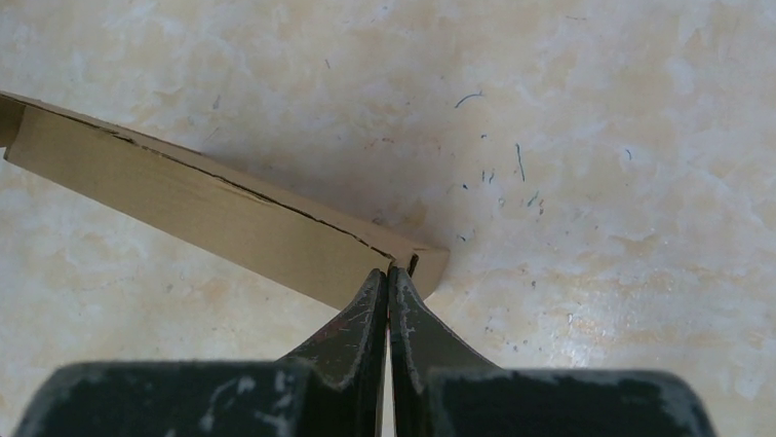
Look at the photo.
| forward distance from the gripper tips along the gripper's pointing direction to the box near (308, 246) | 2cm. |
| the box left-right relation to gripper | Left. |
